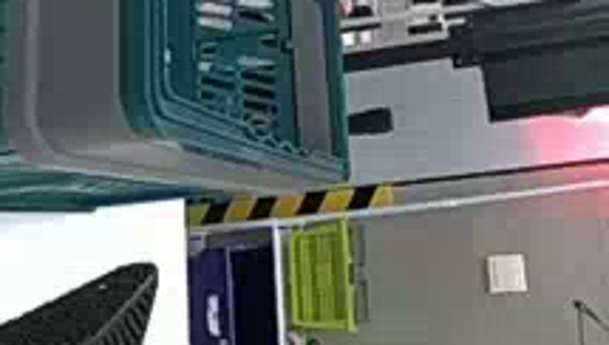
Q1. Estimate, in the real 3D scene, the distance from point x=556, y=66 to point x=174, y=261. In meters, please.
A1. The 3D distance between point x=556, y=66 and point x=174, y=261 comes to 1.08 meters.

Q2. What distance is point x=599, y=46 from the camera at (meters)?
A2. The range from the camera to point x=599, y=46 is 1.37 meters.

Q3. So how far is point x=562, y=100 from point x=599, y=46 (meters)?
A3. A string stretched from point x=562, y=100 to point x=599, y=46 would measure 0.16 meters.

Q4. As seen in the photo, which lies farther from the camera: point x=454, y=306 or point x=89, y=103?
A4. For point x=454, y=306 versus point x=89, y=103, the deeper object is point x=454, y=306.

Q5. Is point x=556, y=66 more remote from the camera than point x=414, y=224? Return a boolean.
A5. False

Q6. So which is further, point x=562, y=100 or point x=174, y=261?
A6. Comparing how far point x=562, y=100 and point x=174, y=261 are from the camera, the farther is point x=562, y=100.

